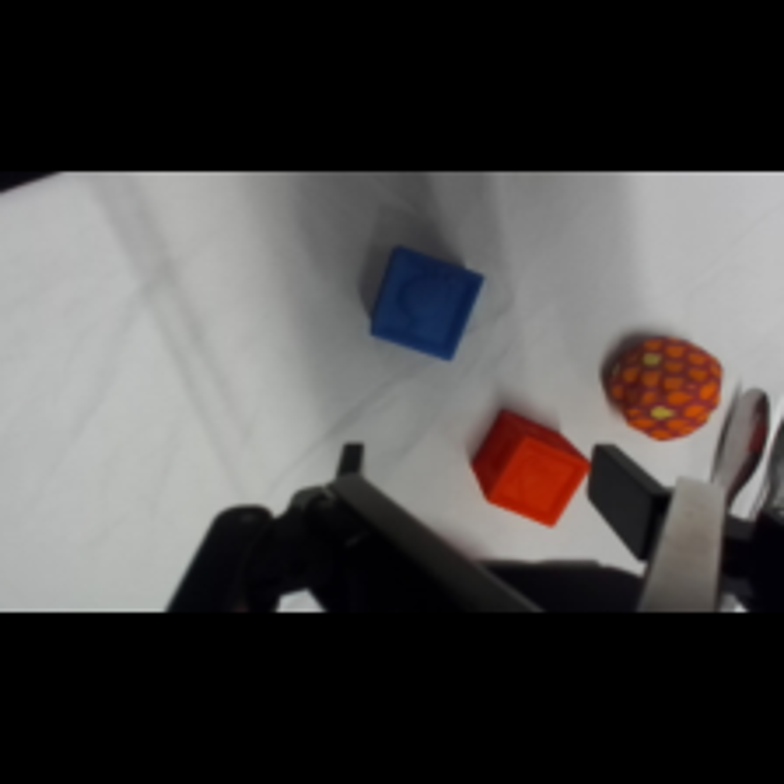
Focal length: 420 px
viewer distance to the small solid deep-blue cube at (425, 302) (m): 0.260
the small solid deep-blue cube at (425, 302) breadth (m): 0.054
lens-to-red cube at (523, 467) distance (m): 0.294
